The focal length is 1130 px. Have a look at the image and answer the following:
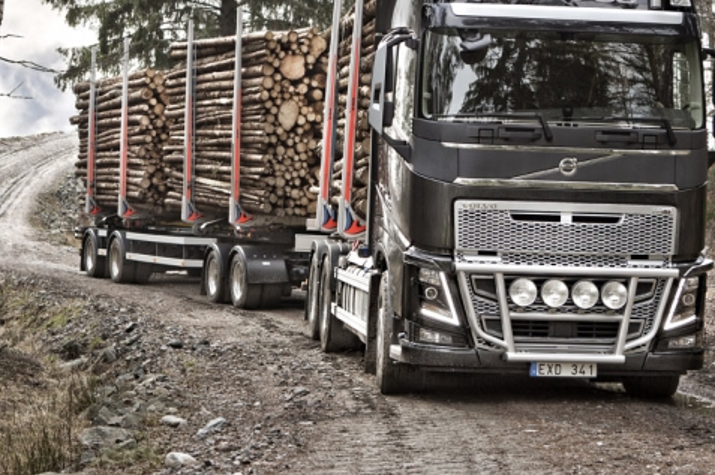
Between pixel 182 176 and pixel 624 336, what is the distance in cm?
1097

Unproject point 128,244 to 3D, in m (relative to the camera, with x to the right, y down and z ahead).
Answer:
(-4.04, 0.13, 19.88)

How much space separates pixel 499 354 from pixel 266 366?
10.8ft

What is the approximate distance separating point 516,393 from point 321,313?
356 cm

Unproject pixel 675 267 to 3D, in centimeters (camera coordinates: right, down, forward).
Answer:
(230, 22, 818)

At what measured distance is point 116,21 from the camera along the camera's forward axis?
31.4 meters

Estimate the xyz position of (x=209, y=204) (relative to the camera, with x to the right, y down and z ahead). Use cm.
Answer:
(-224, -50, 1699)

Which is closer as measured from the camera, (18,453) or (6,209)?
(18,453)

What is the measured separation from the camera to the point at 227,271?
16.6 metres

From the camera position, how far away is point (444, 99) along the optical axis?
27.0 feet

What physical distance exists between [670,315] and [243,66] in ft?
29.5

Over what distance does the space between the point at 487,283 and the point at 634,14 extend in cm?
229

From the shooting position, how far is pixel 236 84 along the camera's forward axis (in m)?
15.8

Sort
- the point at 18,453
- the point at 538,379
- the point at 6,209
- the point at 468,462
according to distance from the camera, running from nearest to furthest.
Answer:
the point at 468,462 → the point at 18,453 → the point at 538,379 → the point at 6,209

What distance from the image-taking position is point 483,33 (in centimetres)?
824

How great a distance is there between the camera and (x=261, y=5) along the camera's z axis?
31.1m

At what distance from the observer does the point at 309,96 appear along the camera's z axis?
1533cm

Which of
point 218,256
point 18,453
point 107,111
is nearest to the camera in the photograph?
point 18,453

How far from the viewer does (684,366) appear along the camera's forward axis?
8352mm

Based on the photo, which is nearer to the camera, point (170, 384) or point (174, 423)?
point (174, 423)

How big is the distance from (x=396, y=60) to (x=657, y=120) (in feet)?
6.88

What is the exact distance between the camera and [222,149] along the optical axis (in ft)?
53.9

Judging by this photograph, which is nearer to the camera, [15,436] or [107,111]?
[15,436]
